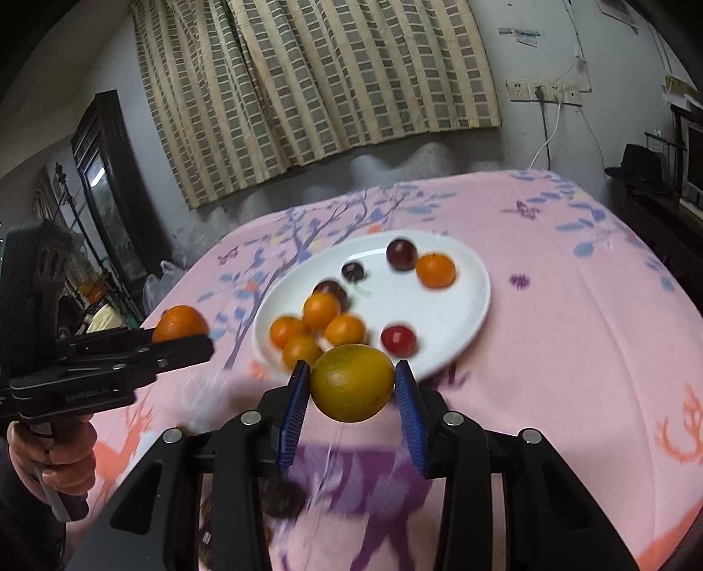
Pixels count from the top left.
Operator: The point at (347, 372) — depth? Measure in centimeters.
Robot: around 11.5 cm
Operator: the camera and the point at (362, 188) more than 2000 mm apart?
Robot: no
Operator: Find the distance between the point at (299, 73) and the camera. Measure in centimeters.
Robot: around 66.6 cm
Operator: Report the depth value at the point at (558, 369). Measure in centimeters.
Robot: around 16.5 cm
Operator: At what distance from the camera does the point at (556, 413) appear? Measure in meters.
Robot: around 0.141 m
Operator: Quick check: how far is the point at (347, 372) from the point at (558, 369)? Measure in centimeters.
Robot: around 17.5 cm
